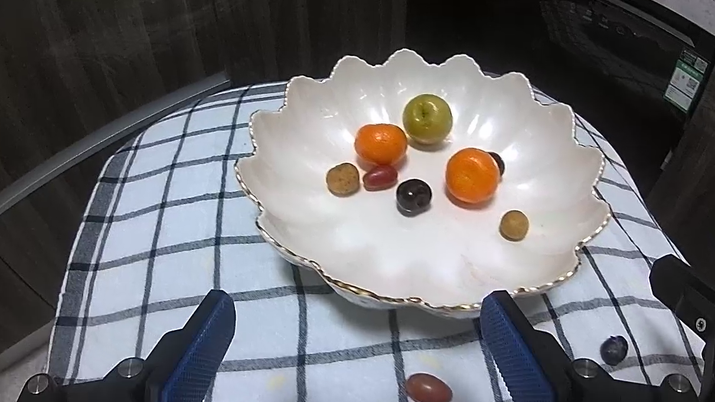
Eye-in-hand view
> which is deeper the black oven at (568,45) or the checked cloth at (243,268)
black oven
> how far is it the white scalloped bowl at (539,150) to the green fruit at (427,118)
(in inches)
4.3
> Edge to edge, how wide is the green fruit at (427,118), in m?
0.047
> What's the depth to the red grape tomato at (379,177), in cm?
30.4
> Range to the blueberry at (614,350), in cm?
19.1
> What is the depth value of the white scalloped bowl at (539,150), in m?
0.305
